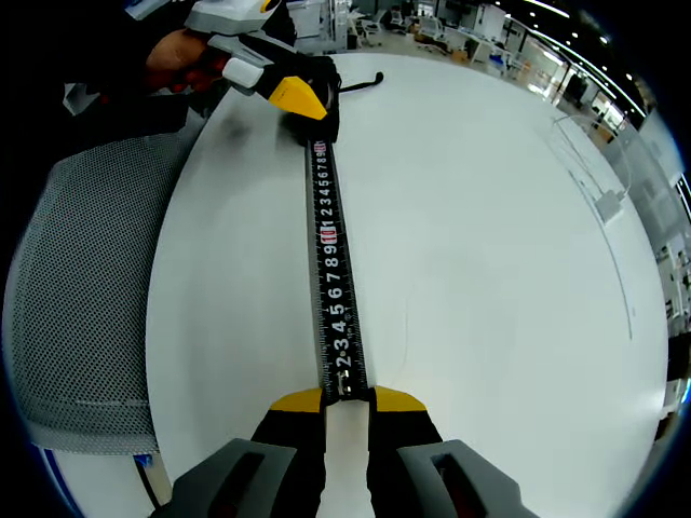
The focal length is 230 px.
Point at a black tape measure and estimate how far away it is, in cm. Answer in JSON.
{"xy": [339, 340], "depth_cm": 11.9}
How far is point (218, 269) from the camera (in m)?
0.157
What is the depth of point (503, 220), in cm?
17.0
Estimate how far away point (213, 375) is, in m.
0.130
